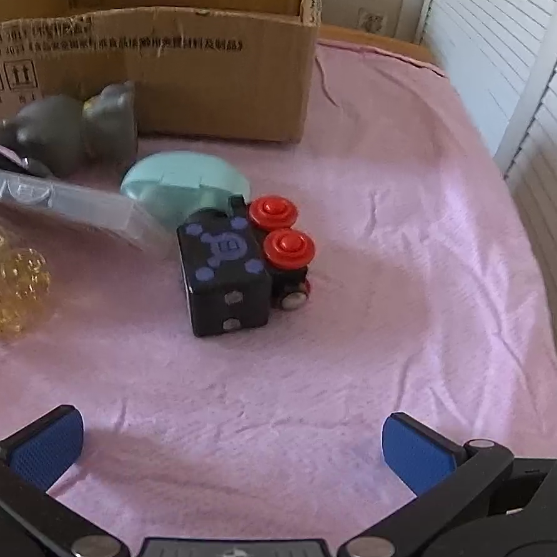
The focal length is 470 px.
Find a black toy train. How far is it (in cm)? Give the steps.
Position in the image: (244, 258)
Edges: (183, 272), (314, 251)
Size in pixels = √((314 - 183)² + (272 - 251)²) = 133 px
Actual size ≈ 4.8 cm
Distance from the camera = focal length × actual size / size in pixels = 470 × 4.8 / 133 = 17.0 cm
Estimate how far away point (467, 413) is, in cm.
15.5
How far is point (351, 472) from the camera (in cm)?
14.4
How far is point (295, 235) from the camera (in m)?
0.17
